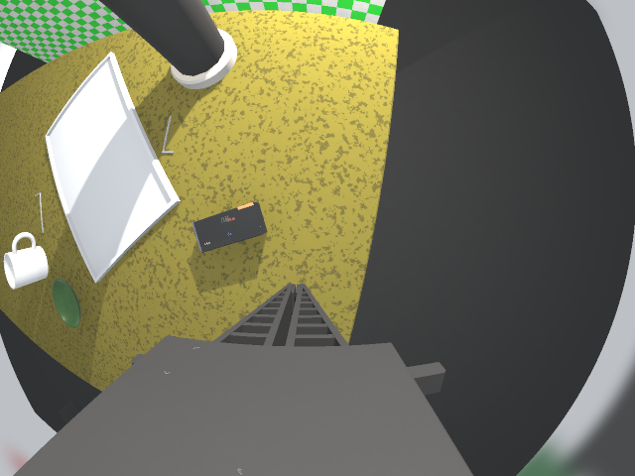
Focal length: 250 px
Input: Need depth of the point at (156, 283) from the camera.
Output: about 11.3 inches
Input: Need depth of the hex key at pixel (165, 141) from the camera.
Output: about 10.2 inches
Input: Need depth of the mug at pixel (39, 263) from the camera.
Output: about 10.1 inches
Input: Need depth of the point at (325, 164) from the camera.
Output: about 10.7 inches
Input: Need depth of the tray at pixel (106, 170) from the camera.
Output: about 10.3 inches
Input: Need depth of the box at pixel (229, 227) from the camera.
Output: about 9.8 inches
